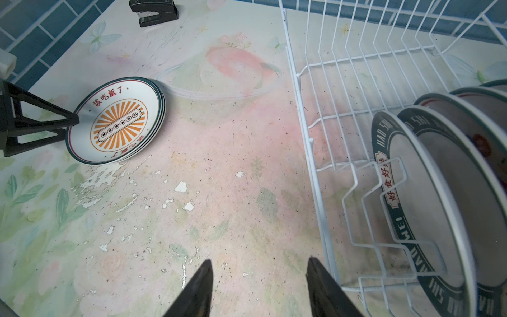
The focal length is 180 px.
- the dish rack seen at (370, 52) left/right from fingers: 0.231m right
- the frontmost plate seen at (118, 112) left/right from fingers: 0.267m left
- the dish rack seen at (370, 52) offset from the fingertips along pointing direction: 0.353m
- the dish rack seen at (370, 52) vertical offset from gripper line, tool frame: 0.118m up
- fingertips to the frontmost plate seen at (118, 112) along approach axis: 0.295m
- vertical end effector jog to the frontmost plate seen at (118, 112) in wrist frame: 0.018m up
